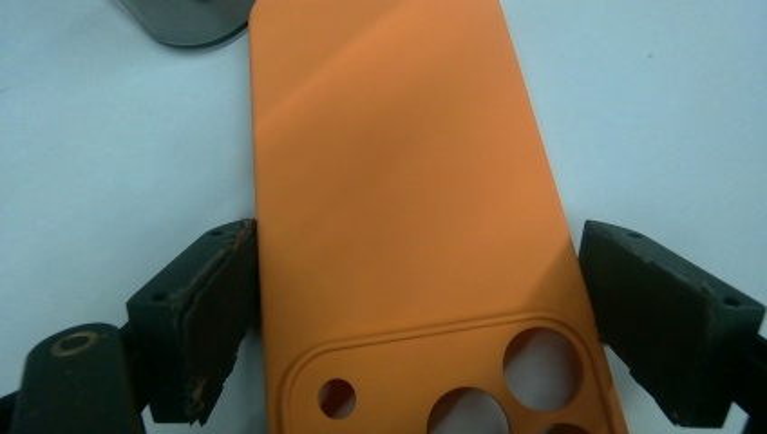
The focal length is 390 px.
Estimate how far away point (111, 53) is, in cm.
12.7
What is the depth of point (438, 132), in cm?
9.3
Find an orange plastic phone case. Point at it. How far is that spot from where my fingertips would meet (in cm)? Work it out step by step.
Where the fingertips would meet: at (417, 243), depth: about 11.4 cm
Orange plastic phone case: at (418, 263), depth: about 8.3 cm
Forward = object depth - fingertip depth = 8.3 - 11.4 = -3.1 cm
Right of the fingertips: about -0.2 cm
Down from the fingertips: about 0.2 cm
Distance = sqrt(forward^2 + right^2 + down^2) = sqrt((-3.1)^2 + (-0.2)^2 + 0.2^2) = 3.1 cm
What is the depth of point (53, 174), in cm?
11.5
